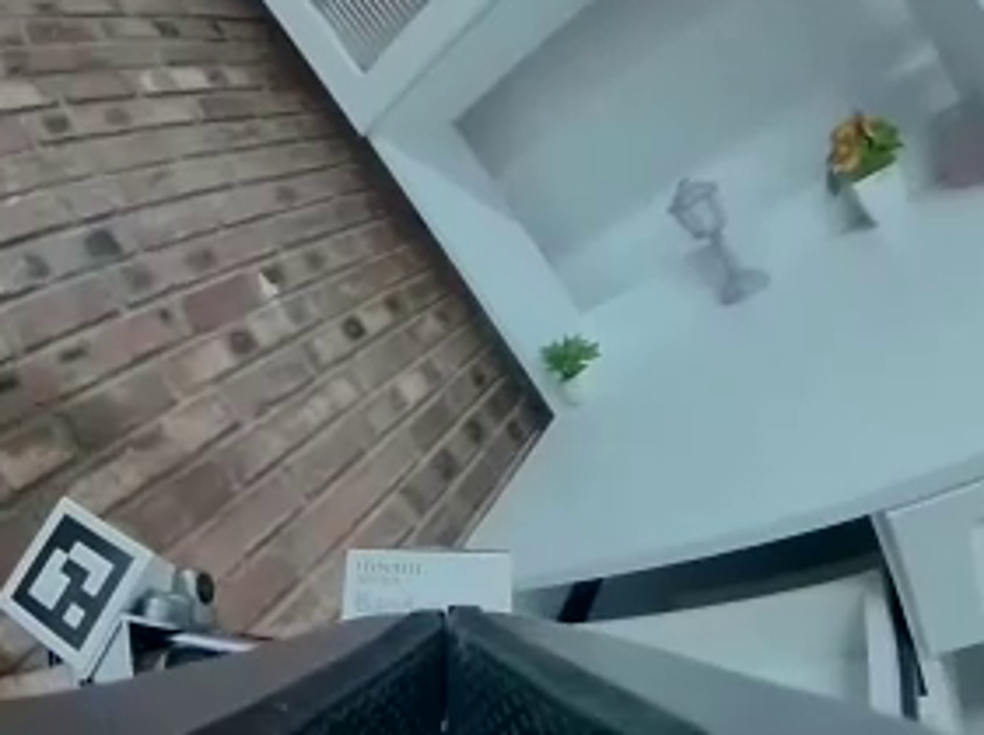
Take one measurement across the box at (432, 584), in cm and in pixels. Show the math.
True size ≈ 8.6 cm
Opposite edges: (344, 584), (513, 584)
Apparent size = 513 - 344 = 169 px
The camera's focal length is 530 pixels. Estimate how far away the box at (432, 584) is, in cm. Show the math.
Distance = focal length × true size / apparent size = 530 × 8.6 / 169 = 27.0 cm
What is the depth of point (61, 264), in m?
0.486
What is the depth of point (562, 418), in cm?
75.6
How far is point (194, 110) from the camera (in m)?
0.695
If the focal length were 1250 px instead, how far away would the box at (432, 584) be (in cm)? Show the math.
Distance = focal length × true size / apparent size = 1250 × 8.6 / 169 = 63.6 cm
